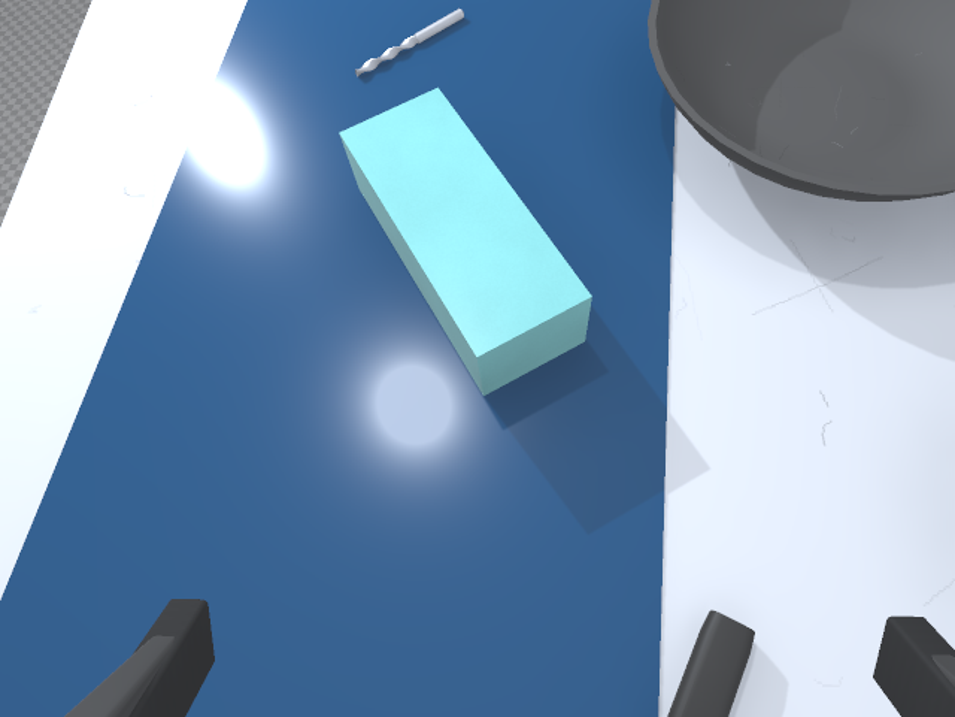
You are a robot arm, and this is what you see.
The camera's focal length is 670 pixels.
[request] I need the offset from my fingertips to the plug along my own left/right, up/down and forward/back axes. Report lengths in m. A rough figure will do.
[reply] 0.06 m to the right, 0.07 m down and 0.07 m forward
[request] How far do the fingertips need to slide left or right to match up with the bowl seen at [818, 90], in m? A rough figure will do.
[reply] 0.13 m to the right
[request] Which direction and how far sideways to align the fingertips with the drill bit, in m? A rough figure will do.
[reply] 0.04 m to the left
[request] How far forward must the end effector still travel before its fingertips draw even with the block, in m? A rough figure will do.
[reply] 0.15 m
